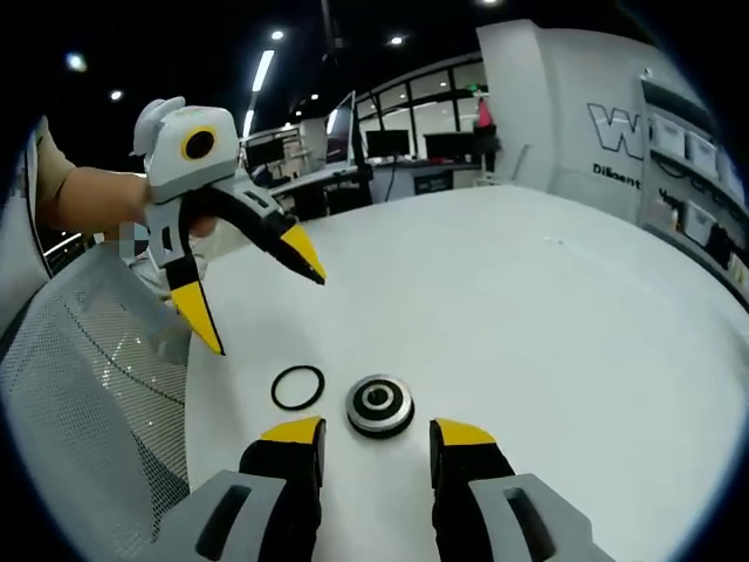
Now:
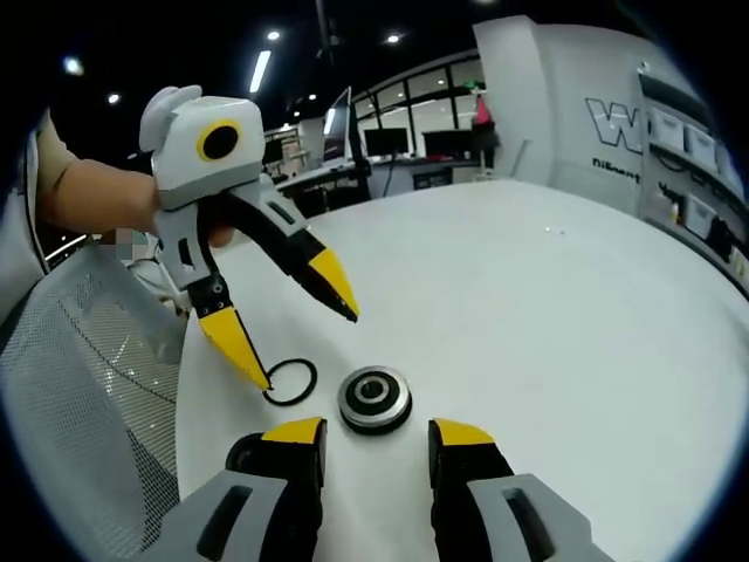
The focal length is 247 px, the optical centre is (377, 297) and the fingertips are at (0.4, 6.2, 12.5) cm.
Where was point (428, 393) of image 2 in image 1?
[429, 400]
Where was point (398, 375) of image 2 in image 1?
[402, 383]
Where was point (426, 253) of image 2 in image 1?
[427, 261]
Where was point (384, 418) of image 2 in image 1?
[389, 424]
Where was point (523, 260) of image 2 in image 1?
[522, 269]
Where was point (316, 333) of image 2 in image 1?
[320, 336]
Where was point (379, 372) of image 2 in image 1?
[384, 381]
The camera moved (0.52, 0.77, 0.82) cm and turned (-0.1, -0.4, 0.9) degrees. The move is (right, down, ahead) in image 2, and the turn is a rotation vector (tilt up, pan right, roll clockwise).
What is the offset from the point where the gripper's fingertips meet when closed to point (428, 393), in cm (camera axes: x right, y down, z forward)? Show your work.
In image 1: (429, 400)
Lens distortion: small
Without the rotation = (429, 400) rotated by (0.1, 0.4, -0.9) degrees = (432, 399)
Shift in y = 399 - 393 = 6 px, too small to triangulate
Depth by eye ≈ 14.8 cm
Right of the camera ≈ 3.3 cm
Down from the camera ≈ 6.2 cm
Offset = (right, down, depth) - fingertips = (3.3, 6.2, 14.8) - (0.4, 6.2, 12.5) = (2.9, 0.0, 2.3) cm
Would the fingertips close on that exact spot? no
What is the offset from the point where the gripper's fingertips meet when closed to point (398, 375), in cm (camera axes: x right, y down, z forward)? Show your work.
In image 1: (402, 383)
Lens distortion: small
Without the rotation = (402, 383) rotated by (0.1, 0.4, -0.9) degrees = (405, 382)
Shift in x = 405 - 398 = 7 px, too small to triangulate
Depth by eye ≈ 14.3 cm
Right of the camera ≈ 1.3 cm
Down from the camera ≈ 4.7 cm
Offset = (right, down, depth) - fingertips = (1.3, 4.7, 14.3) - (0.4, 6.2, 12.5) = (0.9, -1.5, 1.8) cm
Would the fingertips close on that exact spot? no
